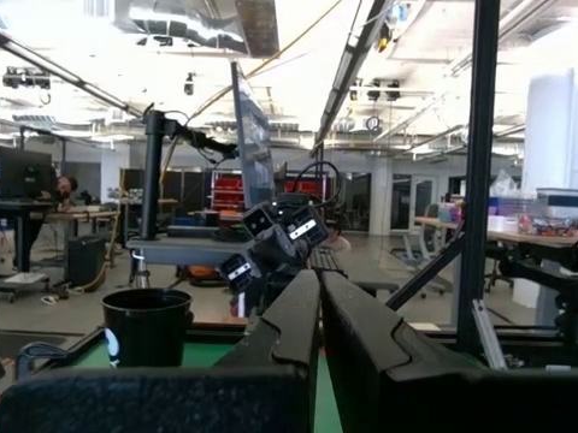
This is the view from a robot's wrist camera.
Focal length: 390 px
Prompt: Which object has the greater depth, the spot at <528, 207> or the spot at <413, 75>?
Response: the spot at <413, 75>

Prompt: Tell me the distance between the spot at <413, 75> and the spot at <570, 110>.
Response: approx. 1.84 m

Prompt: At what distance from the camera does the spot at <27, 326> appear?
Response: approx. 3.14 m

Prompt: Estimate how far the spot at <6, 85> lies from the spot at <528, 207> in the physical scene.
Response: approx. 6.11 m

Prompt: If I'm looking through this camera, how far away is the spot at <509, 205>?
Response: approx. 2.43 m

